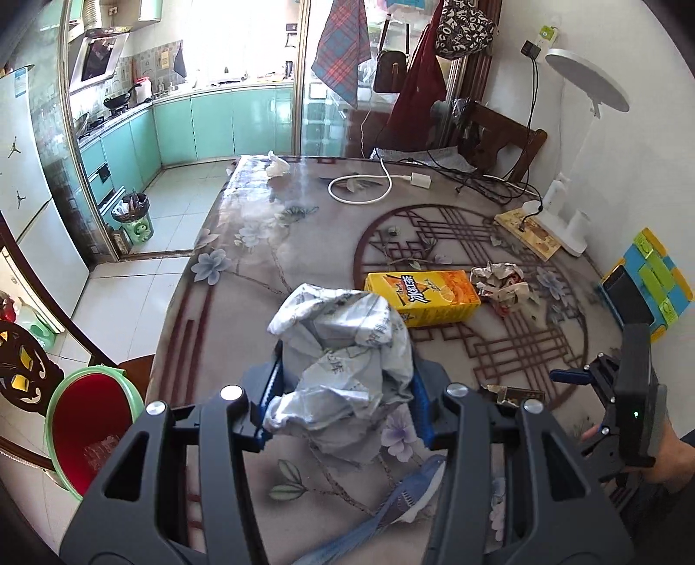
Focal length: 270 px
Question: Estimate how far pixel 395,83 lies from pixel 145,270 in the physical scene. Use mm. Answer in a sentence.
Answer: That's roughly 1615 mm.

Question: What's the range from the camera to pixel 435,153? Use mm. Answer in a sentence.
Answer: That's 927 mm.

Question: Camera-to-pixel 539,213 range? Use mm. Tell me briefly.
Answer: Depth: 550 mm.

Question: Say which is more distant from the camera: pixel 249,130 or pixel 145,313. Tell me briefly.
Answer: pixel 249,130

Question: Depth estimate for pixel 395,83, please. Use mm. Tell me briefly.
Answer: Close to 840 mm.

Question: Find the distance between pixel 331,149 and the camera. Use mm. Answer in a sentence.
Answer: I'd estimate 1114 mm.

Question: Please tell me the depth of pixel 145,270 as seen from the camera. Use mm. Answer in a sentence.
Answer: Pixel 145,270 sits about 1259 mm away.

